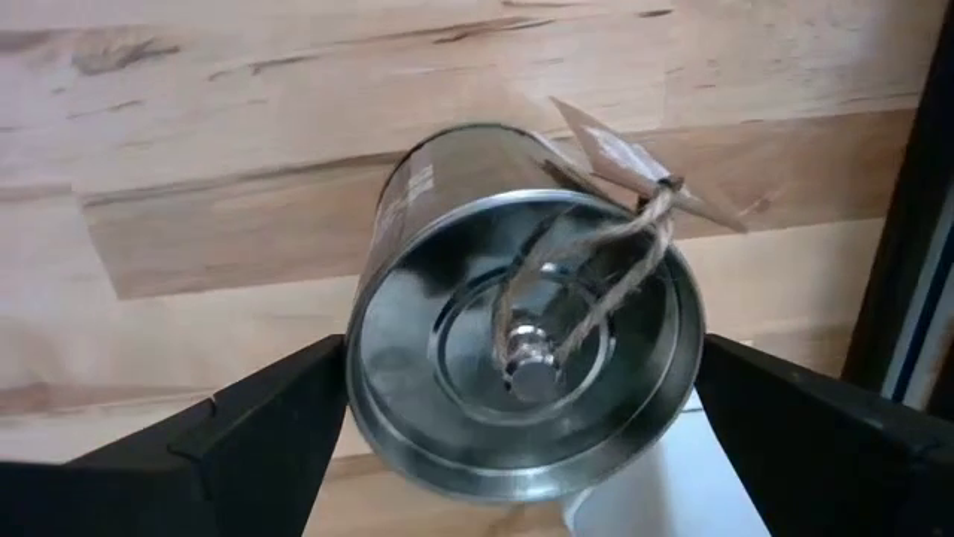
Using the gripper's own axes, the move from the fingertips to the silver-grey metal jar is 0.9 centimetres left, 1.9 centimetres down and 0.9 centimetres back.
